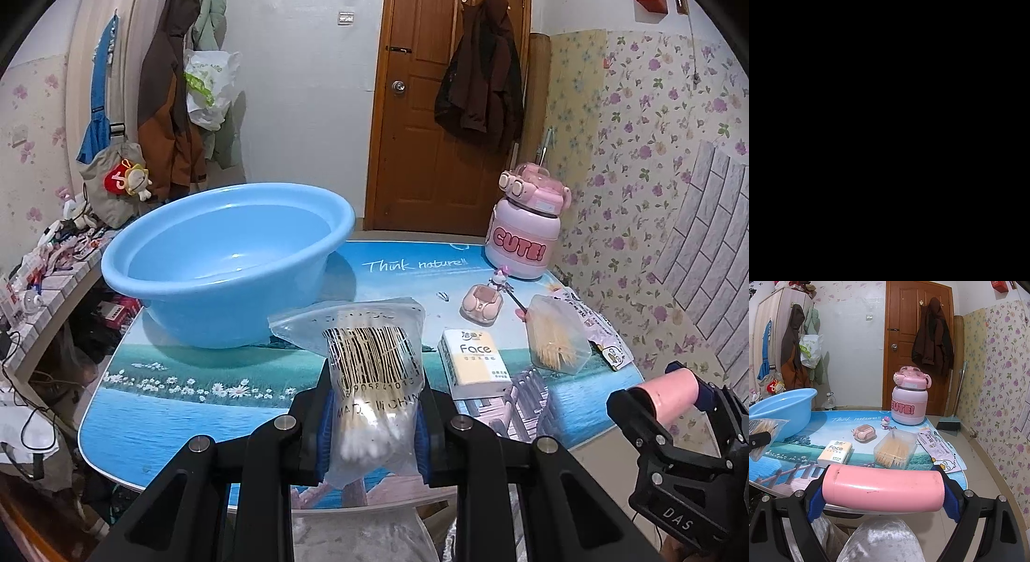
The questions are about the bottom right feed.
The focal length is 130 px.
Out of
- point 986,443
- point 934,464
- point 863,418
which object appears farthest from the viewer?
point 986,443

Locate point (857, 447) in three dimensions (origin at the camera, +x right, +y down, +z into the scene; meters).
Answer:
(-0.067, 0.055, 0.271)

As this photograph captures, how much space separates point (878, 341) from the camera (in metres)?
1.40

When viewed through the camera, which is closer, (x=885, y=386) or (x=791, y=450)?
(x=791, y=450)

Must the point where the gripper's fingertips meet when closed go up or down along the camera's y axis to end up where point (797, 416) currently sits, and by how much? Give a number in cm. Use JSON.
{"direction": "up", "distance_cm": 5.9}

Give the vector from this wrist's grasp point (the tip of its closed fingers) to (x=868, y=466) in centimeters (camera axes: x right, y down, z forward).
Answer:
(-3.2, 3.5, 9.5)

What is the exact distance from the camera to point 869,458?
24.1cm

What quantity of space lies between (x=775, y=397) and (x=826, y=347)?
1.41m

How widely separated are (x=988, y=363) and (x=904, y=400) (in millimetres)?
1190

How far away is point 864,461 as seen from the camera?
0.23 meters

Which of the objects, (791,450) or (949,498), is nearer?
(949,498)

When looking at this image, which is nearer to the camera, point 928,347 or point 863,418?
point 863,418

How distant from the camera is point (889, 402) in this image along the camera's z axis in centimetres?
175.2

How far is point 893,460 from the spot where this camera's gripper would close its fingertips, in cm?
10.4

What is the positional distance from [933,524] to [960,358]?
1676 millimetres

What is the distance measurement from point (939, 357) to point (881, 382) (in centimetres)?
79.6

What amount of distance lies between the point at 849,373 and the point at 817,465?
1583mm

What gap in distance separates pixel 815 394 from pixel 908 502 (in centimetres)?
34.7

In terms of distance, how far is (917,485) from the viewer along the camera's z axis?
0.08 meters

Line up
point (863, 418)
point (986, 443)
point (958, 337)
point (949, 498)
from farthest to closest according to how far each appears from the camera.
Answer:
point (958, 337) → point (986, 443) → point (863, 418) → point (949, 498)

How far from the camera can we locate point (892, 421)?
39.5cm

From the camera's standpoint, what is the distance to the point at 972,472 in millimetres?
874

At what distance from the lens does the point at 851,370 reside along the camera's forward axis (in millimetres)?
1556

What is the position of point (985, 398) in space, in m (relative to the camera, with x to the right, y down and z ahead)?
(0.931, -0.238, 1.020)

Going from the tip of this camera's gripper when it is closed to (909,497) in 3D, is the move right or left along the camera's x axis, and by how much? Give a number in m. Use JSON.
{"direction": "right", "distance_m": 0.018}

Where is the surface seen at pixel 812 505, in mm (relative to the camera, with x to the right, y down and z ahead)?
(-46, 50, 58)

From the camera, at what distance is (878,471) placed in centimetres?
9.1
